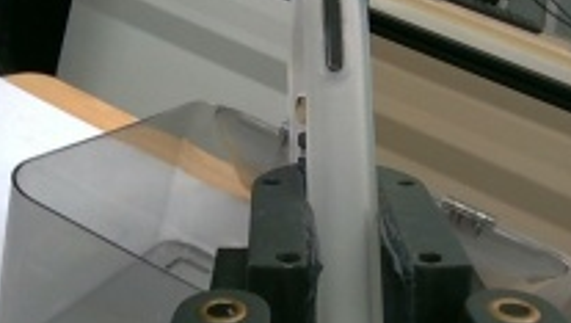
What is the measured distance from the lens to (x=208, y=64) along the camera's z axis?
5.180 ft

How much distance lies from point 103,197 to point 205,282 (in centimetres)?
9.8

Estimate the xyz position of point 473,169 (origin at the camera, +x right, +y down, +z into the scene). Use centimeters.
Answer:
(45.3, 2.0, 144.9)

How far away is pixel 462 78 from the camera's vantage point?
1393 millimetres

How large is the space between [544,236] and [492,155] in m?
0.234

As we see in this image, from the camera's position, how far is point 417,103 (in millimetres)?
1450

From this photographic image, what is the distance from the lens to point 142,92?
1670 millimetres

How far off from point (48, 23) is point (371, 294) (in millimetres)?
1488

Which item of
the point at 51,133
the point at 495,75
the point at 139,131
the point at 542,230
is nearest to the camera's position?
the point at 139,131

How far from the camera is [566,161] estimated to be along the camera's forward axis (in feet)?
4.460

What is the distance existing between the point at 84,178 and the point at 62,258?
0.064m

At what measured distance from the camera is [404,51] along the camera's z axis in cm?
142.5

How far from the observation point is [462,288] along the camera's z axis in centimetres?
7.5

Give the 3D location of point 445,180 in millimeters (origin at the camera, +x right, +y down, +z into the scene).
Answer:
(395, 48, 1483)

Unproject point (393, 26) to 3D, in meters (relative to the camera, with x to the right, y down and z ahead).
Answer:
(0.196, -0.246, 1.101)

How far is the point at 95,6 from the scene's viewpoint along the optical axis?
164.7cm

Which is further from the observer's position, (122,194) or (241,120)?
(241,120)

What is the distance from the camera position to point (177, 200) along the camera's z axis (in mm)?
377

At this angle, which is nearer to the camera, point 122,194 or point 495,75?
point 122,194

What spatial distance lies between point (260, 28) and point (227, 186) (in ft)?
3.871

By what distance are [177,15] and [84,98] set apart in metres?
1.012

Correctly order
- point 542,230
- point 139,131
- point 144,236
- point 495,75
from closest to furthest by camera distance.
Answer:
1. point 139,131
2. point 144,236
3. point 495,75
4. point 542,230
